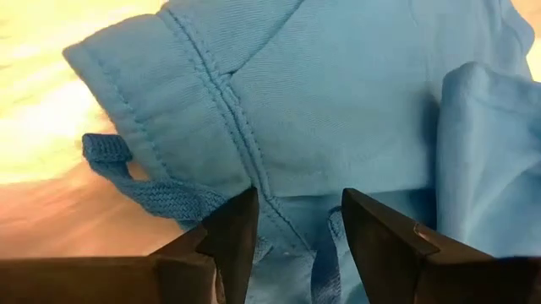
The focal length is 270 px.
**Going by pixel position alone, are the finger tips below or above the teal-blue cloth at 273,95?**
Below

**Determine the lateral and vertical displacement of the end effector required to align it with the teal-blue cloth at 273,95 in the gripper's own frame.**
Left 10 millimeters; up 39 millimeters

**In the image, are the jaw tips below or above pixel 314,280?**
Above

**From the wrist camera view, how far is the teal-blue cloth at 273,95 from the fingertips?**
Roughly 46 millimeters

